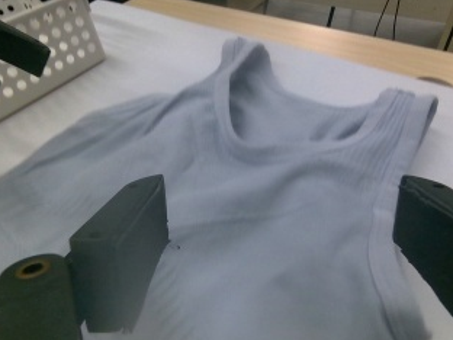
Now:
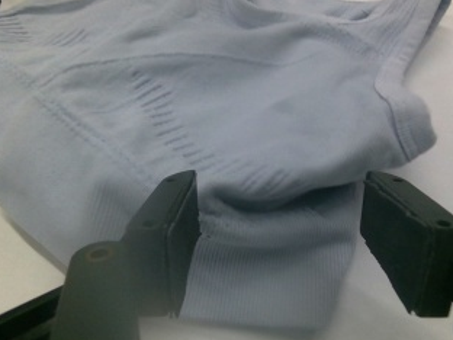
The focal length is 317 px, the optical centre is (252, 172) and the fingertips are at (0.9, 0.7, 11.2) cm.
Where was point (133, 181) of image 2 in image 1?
out of view
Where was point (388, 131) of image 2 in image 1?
[385, 335]
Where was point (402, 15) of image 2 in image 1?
[391, 133]
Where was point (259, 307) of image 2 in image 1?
out of view
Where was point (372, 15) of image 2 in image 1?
[362, 130]
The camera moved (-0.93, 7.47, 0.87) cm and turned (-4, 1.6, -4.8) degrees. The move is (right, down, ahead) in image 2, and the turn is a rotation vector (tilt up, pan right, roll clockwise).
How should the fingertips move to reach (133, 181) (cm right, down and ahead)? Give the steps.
In image 1: out of view, so can't triangulate
Depth: about 10.3 cm
Right of the camera = (x - centre x) * depth / focal length = (133 - 252) * 10.3 / 317 = -3.9 cm
Down from the camera = (y - centre y) * depth / focal length = (181 - 172) * 10.3 / 317 = 0.3 cm
Offset = (right, down, depth) - fingertips = (-3.9, 0.3, 10.3) - (0.9, 0.7, 11.2) = (-4.8, -0.4, -0.9) cm
Between the fingers? maybe
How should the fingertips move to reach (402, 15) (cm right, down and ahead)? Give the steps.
In image 1: (391, 133)
Lens distortion: small
Corrected for the turn = (391, 133) rotated by (4, -1.6, 4.8) degrees = (386, 122)
Shift in y = 122 - 15 = 107 px
Pixels from centre = 122 - 172 = -50 px
Depth = (focal length * move down - pixels from centre * move ahead) / shift = (317 * 7.47 - (-50) * 0.87) / 107 = (2367.99 - (-43.5)) / 107 = 2411.49 / 107 = 22.5 cm
Right of the camera: about 10.8 cm
Down from the camera: about -11.3 cm
Offset = (right, down, depth) - fingertips = (10.8, -11.3, 22.5) - (0.9, 0.7, 11.2) = (9.9, -12.0, 11.3) cm
Between the fingers? no
